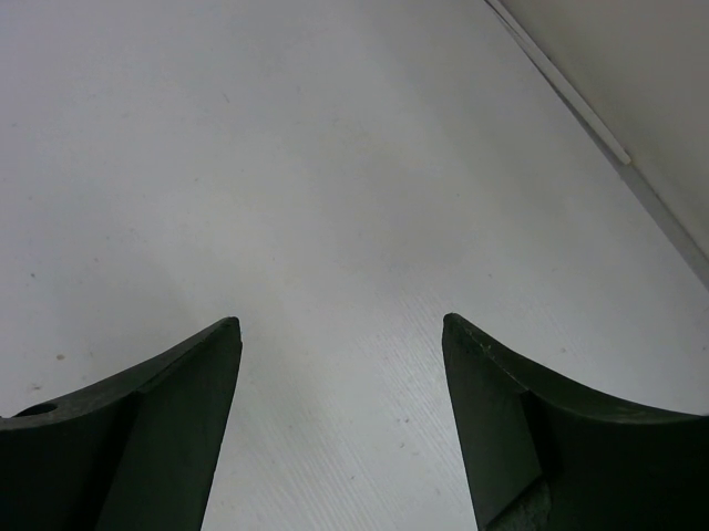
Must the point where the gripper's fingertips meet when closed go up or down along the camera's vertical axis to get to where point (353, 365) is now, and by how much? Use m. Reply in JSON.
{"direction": "down", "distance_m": 0.058}

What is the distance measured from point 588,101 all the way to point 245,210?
1.154 feet

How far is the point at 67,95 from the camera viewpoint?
1.242 ft

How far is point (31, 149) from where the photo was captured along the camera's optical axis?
366 millimetres

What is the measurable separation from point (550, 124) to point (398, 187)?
6.34 inches

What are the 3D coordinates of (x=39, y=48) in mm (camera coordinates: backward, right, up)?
(-386, -283, 197)

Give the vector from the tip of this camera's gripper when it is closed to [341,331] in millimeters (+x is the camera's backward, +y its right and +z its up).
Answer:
(-203, -7, -31)

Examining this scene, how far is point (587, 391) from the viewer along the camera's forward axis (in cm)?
8.2

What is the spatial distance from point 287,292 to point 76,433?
293mm

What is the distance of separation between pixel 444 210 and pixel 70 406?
13.34 inches

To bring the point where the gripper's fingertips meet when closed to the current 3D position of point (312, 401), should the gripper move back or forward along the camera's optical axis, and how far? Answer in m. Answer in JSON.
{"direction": "forward", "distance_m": 0.189}

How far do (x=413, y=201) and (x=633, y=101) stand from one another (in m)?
0.228

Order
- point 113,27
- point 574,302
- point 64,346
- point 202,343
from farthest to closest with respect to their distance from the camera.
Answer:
point 113,27, point 574,302, point 64,346, point 202,343

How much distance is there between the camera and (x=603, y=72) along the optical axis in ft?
1.350

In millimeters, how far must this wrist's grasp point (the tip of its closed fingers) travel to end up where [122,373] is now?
71

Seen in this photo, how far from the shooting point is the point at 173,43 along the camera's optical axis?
1.302 ft

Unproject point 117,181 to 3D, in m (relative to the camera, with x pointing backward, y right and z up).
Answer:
(-0.365, -0.200, 0.073)

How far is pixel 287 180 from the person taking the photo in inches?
14.81

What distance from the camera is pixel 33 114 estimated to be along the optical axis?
1.222 feet

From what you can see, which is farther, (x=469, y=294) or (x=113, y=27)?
(x=113, y=27)

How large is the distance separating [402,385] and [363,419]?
1.58 inches

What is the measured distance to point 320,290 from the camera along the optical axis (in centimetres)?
35.8

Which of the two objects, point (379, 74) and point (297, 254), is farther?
point (379, 74)

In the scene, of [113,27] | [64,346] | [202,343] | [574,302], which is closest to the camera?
[202,343]

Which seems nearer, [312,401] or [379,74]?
[312,401]

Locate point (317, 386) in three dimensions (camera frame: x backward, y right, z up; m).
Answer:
(-0.341, -0.031, -0.092)

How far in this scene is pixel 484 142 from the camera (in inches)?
15.69
